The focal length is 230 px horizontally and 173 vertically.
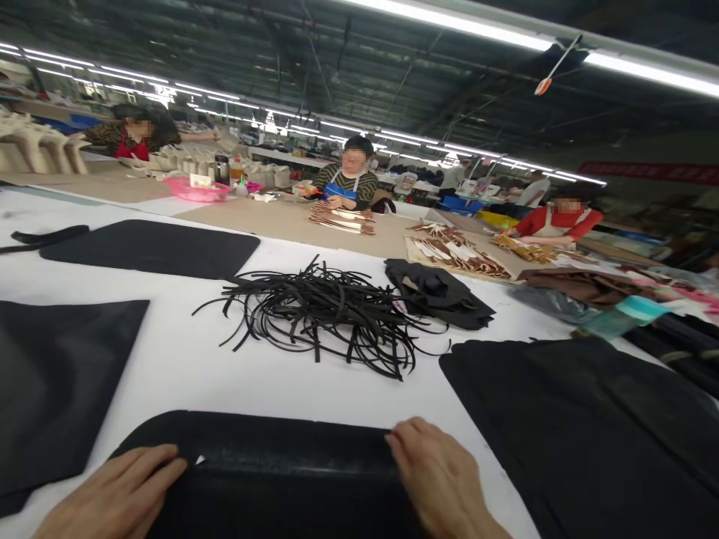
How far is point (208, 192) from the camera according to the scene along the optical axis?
102.0 cm

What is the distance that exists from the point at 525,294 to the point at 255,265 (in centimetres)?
91.3

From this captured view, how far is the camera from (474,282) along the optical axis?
0.959 meters

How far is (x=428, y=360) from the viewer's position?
50.5cm

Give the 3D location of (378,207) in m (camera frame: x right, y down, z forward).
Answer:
(0.170, -0.773, 2.158)

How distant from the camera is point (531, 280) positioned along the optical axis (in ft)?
2.849

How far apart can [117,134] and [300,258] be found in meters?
1.975

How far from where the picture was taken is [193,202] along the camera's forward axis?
98.9cm

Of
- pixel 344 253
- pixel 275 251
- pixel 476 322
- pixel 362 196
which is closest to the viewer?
pixel 476 322

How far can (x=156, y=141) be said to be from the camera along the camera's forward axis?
1.570 meters

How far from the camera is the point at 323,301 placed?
508mm

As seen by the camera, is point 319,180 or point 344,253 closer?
point 344,253

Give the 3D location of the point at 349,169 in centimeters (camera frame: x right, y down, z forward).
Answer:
(-6.4, -82.2, 139.4)

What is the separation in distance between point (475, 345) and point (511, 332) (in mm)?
195

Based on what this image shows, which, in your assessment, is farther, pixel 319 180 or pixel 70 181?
pixel 319 180

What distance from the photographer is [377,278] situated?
2.489ft

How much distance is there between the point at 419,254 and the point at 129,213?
1.135 m

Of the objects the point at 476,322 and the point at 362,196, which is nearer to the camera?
the point at 476,322

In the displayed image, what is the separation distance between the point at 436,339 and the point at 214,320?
487 millimetres

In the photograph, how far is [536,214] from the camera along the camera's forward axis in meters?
1.969

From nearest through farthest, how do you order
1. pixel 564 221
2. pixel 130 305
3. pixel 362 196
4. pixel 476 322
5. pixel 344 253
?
pixel 130 305
pixel 476 322
pixel 344 253
pixel 362 196
pixel 564 221

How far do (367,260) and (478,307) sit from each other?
400 millimetres

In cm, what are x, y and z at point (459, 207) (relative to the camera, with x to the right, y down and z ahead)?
(211.1, -178.2, 506.5)
